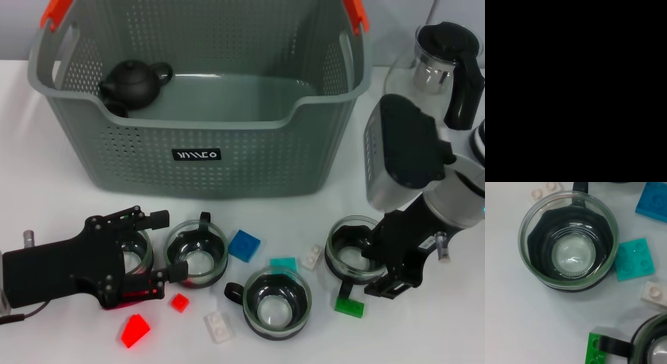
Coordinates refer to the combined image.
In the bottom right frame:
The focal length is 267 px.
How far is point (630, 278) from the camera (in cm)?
23.8
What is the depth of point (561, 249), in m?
0.250
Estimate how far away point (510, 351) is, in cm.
23.0
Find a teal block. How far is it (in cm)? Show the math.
Pixel: (634, 259)
Edge pixels: (628, 241), (636, 277)
Size in the image = √((636 - 628)² + (277 - 241)²) = 37 px
Physical size ≈ 3.2 cm
Distance = focal length × physical size / size in the image = 267 × 3.2 / 37 = 23.1 cm
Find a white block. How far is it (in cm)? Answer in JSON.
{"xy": [663, 294], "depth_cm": 22.5}
